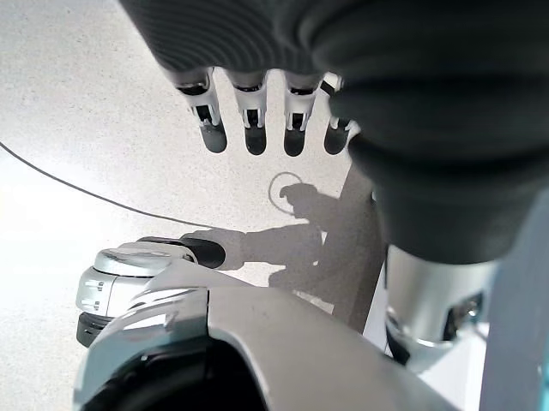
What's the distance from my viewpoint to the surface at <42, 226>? about 48.8 centimetres
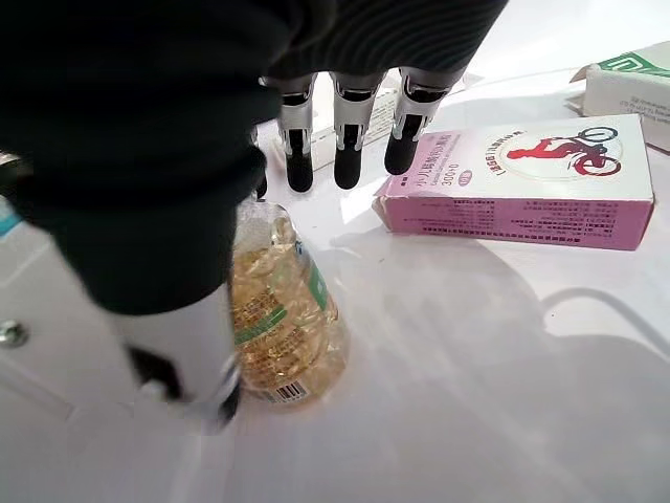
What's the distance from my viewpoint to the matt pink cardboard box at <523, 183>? about 14.4 centimetres
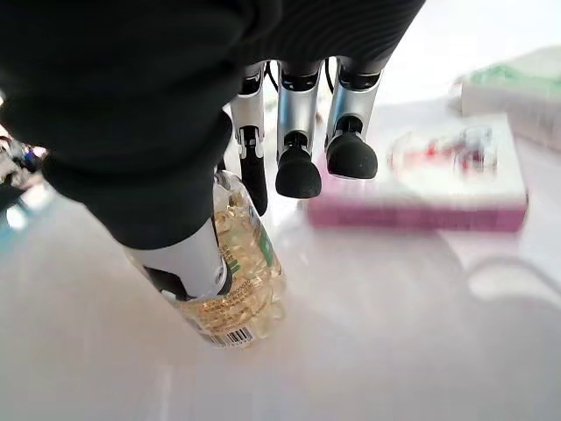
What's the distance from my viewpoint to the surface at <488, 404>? about 9.5 centimetres
